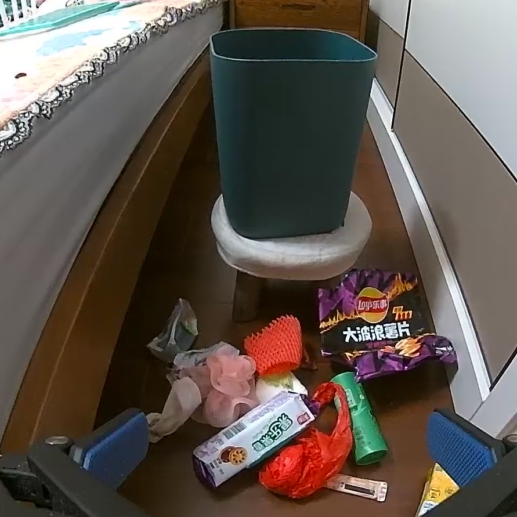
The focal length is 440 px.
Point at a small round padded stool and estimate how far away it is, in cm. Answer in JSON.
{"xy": [290, 247], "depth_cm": 66.2}
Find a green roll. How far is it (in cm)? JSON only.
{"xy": [360, 418], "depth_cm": 59.7}
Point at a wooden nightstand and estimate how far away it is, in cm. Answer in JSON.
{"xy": [299, 6], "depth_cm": 125.5}
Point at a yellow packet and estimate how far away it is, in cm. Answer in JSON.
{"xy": [438, 488], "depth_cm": 52.1}
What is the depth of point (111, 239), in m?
0.503
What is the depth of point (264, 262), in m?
0.655
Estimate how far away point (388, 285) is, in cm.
76.1
